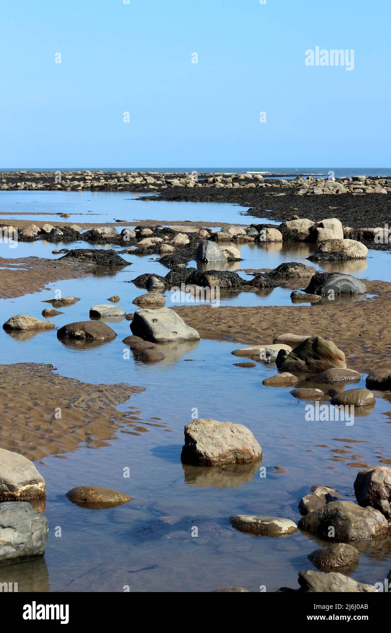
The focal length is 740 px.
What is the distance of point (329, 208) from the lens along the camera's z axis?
51.2 metres

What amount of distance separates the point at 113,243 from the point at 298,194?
33.7m

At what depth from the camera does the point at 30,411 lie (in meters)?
10.4

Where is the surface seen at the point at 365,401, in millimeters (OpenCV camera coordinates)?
(2559, 1283, 11102)

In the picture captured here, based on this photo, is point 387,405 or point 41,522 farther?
point 387,405

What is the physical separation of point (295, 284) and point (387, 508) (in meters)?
16.3

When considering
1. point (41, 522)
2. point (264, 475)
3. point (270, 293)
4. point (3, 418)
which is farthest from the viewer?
point (270, 293)

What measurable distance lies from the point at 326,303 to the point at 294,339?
505 cm

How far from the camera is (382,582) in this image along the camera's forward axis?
6.20 metres

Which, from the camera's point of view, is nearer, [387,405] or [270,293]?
[387,405]

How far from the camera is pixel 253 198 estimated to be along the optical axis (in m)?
66.1

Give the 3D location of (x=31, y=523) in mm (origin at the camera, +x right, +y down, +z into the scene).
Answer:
(-1482, 1867, 6680)

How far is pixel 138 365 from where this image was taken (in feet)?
44.0

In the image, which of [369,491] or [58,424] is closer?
[369,491]

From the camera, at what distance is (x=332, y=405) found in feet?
36.4

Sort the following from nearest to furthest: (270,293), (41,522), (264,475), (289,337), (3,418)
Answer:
(41,522), (264,475), (3,418), (289,337), (270,293)

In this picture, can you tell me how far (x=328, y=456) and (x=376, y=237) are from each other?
28485 mm

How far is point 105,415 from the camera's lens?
1045 centimetres

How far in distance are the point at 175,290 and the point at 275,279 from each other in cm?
392

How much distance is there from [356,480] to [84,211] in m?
47.4

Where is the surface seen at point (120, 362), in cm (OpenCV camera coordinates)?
(-138, 84, 1360)

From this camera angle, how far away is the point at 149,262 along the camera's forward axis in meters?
29.5

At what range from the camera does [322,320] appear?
1689cm
